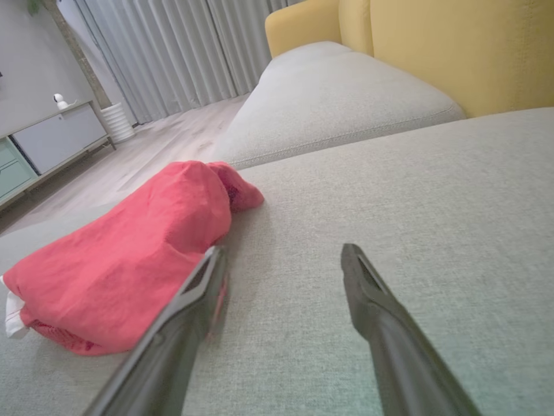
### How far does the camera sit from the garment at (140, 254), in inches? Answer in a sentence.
It's roughly 7.0 inches from the lens.

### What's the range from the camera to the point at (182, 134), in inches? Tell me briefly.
Estimated at 102.0 inches.

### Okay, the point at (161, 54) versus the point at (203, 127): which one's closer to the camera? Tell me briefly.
Going with the point at (203, 127).

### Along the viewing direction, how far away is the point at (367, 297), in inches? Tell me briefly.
Around 3.1 inches.

